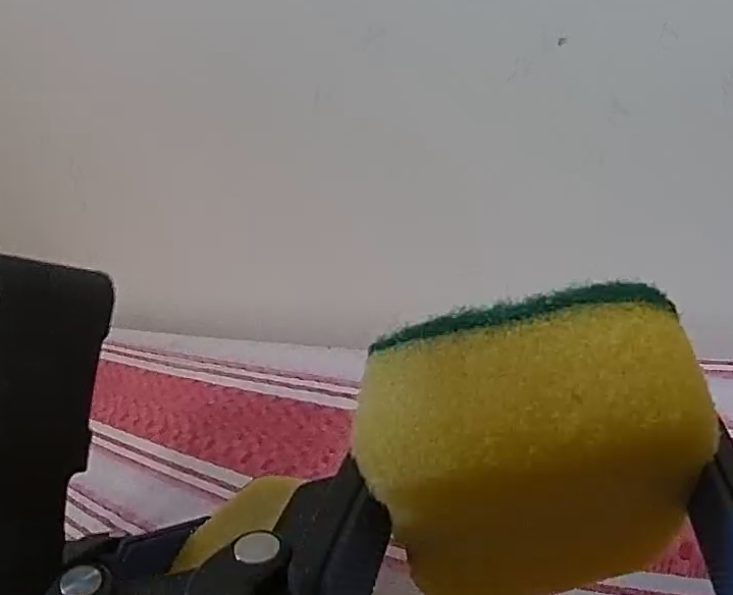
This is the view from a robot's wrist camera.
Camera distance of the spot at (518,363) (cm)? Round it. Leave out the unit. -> 10
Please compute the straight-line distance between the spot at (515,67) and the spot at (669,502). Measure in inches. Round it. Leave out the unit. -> 7
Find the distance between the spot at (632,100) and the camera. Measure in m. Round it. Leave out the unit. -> 0.21
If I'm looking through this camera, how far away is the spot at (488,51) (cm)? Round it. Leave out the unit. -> 22
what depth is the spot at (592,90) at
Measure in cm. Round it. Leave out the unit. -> 22
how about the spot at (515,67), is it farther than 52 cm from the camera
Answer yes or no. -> no
